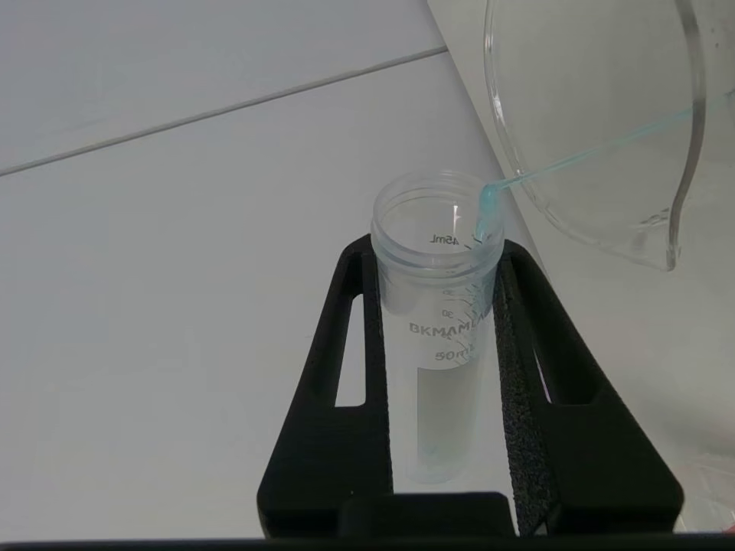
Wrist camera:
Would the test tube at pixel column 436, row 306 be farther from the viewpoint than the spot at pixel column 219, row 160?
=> no
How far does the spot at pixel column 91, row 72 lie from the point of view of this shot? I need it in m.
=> 0.390
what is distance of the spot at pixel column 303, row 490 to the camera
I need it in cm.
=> 6.7
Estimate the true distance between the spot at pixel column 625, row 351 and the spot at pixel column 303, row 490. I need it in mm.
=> 327
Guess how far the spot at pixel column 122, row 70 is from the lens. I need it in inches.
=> 15.4
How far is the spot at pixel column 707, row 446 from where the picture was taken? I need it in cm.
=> 28.2
